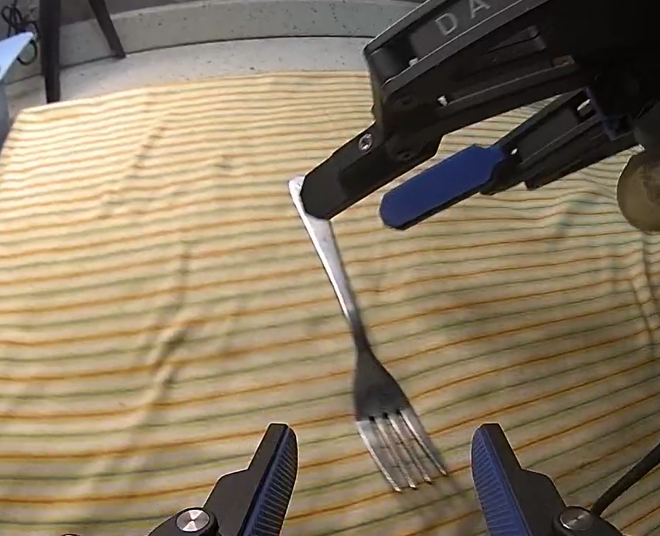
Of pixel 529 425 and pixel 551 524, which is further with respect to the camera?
pixel 529 425

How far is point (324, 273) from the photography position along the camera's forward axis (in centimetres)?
21.4

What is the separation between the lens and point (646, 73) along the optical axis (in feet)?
0.302

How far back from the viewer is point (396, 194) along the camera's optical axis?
193 millimetres

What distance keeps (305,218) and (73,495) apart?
171 mm

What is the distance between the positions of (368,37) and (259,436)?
46.6cm

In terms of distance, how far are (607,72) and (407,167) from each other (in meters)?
0.068

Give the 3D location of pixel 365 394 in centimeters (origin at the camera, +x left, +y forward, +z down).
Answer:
(-1.4, 17.4, 5.1)

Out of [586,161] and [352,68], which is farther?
[352,68]

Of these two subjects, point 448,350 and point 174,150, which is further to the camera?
point 174,150

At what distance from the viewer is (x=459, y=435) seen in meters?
0.164

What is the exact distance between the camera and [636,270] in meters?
0.232

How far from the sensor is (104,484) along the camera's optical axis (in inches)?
5.47

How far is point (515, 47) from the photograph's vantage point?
0.090m

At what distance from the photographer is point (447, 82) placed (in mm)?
98

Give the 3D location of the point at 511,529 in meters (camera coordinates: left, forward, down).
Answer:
(-0.035, 0.071, 0.050)

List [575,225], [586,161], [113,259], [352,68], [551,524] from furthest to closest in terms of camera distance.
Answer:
[352,68], [575,225], [113,259], [586,161], [551,524]

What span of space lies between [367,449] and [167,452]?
7.8 cm

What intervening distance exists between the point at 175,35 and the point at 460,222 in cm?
38.0

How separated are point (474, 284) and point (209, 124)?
19.5 centimetres

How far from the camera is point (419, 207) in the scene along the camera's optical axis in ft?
0.611

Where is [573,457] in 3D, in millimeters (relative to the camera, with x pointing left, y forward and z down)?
(-102, 157, 80)

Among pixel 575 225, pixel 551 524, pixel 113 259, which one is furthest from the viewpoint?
pixel 575 225
